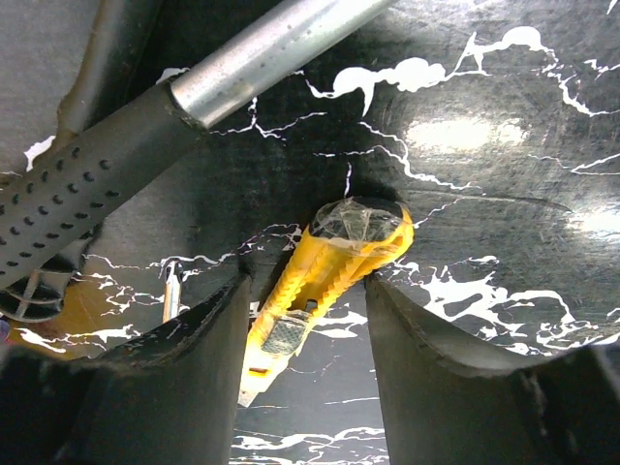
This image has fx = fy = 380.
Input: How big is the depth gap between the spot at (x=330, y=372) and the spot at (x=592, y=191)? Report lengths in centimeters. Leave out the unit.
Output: 7.6
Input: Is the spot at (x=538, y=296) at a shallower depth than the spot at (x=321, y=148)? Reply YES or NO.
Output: NO
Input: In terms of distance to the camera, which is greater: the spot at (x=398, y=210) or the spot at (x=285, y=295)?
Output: spot at (x=285, y=295)
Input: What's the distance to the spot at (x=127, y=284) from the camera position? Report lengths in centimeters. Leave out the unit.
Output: 15.3
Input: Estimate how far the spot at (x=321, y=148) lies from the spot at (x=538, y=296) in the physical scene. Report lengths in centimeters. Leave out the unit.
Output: 11.4
